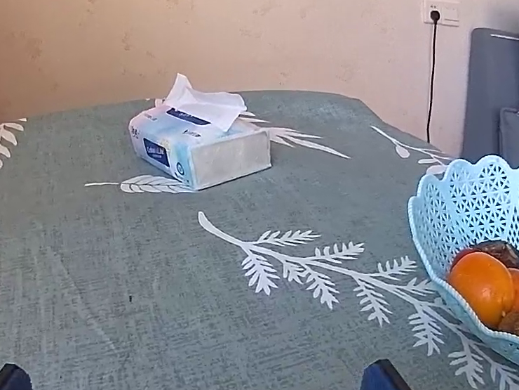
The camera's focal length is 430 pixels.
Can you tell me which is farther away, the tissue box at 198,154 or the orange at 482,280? tissue box
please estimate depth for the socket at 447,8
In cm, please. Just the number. 114.9
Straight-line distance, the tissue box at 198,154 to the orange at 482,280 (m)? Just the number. 0.251
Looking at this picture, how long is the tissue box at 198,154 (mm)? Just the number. 147
